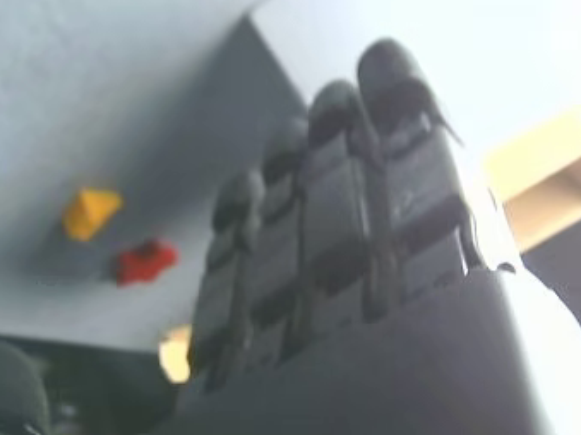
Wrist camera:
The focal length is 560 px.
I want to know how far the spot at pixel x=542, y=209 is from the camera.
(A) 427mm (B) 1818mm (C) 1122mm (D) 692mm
A
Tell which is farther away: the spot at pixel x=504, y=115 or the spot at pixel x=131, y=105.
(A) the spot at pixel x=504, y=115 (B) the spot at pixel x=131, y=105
B
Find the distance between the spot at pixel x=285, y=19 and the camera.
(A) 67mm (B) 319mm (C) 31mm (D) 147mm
B
